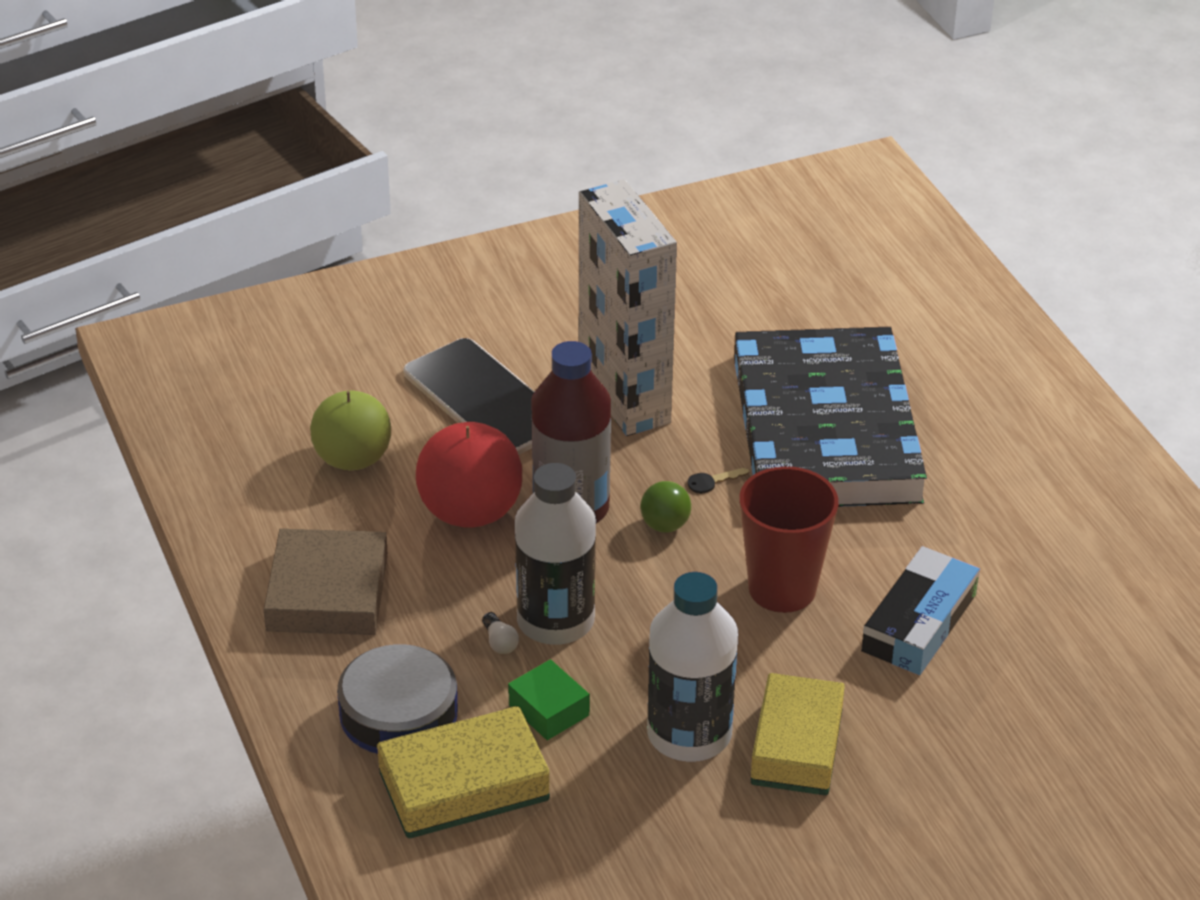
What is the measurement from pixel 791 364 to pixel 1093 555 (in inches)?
11.80

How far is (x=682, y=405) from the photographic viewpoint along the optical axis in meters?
2.16

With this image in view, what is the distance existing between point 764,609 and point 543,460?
203 millimetres

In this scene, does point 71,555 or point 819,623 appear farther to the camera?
point 71,555

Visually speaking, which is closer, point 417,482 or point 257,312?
point 417,482

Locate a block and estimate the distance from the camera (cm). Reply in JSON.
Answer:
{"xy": [549, 699], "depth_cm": 188.0}

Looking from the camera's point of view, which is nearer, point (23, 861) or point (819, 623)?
point (819, 623)

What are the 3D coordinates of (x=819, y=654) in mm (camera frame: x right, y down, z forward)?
(162, 151, 1947)

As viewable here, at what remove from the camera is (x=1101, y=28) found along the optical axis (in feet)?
12.47

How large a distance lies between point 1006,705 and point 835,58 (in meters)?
1.97

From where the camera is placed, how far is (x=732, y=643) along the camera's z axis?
1.81m

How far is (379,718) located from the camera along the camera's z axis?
184.8 cm

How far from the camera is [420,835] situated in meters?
1.81

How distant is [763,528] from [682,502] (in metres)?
0.12

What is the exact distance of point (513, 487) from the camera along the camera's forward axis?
79.47 inches

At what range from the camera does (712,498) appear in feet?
6.81

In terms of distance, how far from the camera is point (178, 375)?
2.19 metres

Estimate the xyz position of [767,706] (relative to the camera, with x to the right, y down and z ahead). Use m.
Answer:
(0.119, 0.182, 1.867)
